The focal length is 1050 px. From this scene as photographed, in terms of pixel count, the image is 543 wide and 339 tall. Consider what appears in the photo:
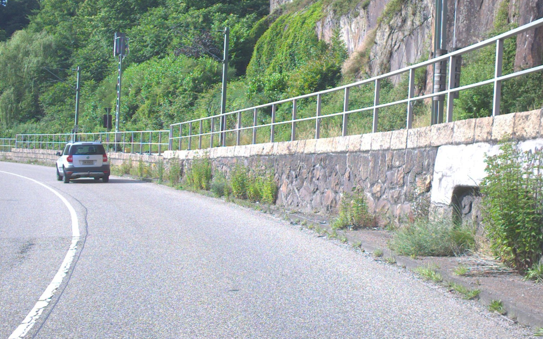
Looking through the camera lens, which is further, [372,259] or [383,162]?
[383,162]

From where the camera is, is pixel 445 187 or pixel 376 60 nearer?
pixel 445 187

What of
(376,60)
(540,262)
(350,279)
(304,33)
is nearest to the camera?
(540,262)

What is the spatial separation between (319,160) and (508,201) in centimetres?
1178

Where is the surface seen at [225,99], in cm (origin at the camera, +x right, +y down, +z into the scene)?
(-293, -438, 6629)

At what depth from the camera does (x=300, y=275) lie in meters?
12.6

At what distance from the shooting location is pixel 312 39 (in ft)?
222

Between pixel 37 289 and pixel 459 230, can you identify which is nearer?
pixel 37 289

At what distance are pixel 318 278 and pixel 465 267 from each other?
1726 mm

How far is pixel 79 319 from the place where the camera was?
31.1ft

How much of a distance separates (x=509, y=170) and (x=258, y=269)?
3520mm

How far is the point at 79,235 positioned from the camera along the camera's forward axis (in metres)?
18.3

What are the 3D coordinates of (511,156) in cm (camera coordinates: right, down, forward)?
(276, -15, 1206)

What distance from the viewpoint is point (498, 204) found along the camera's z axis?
1134 cm

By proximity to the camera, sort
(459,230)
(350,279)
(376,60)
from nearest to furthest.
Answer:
1. (350,279)
2. (459,230)
3. (376,60)

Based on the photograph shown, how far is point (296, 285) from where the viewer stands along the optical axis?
11.6 meters

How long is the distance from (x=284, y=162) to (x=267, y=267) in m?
12.1

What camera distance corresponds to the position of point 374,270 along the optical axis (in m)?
13.0

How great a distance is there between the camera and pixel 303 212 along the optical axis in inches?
856

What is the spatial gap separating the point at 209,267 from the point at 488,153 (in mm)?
3783

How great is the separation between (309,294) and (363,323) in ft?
6.02

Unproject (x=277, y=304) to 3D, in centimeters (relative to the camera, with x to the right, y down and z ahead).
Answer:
(6, 132, 1027)

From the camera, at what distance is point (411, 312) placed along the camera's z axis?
9662 millimetres
